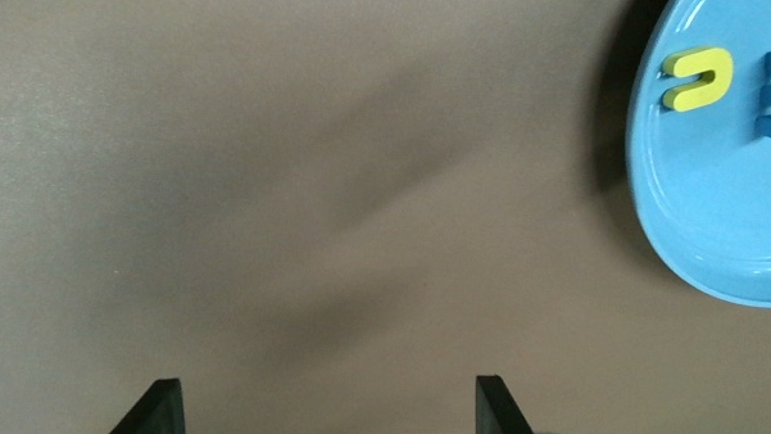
How far forward of the tool tip is the yellow letter at (722, 71), along the tool axis? In m, please. Leave out the unit. Answer: 0.046
How far forward of the tool tip is the light blue plate at (708, 215), along the tool axis? In m, please. Leave out the unit. Answer: 0.073
The light blue plate at (708, 215) left of the gripper? Answer: No
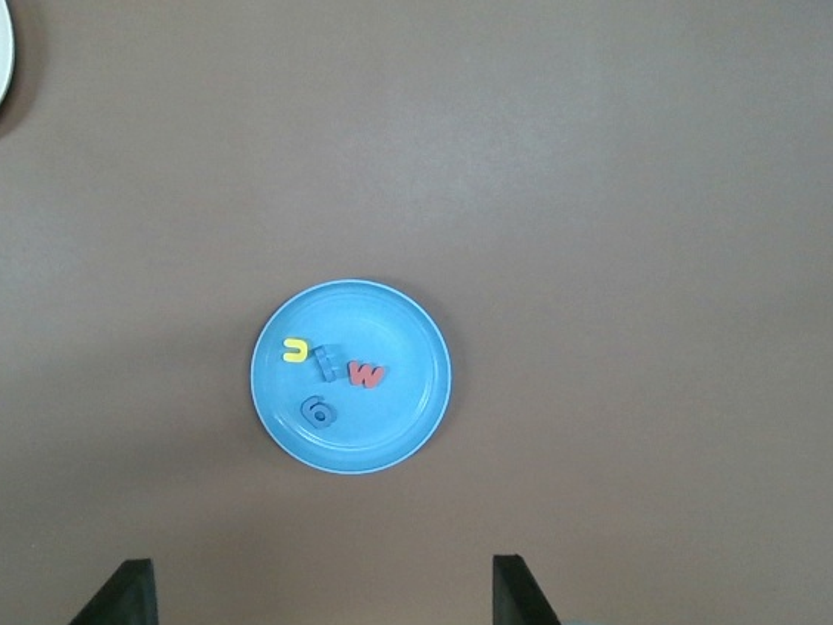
How far forward of the tool tip is the blue plate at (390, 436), along the tool axis? In m, please. Leave out the unit. Answer: 0.422
The blue plate left of the gripper? Answer: No
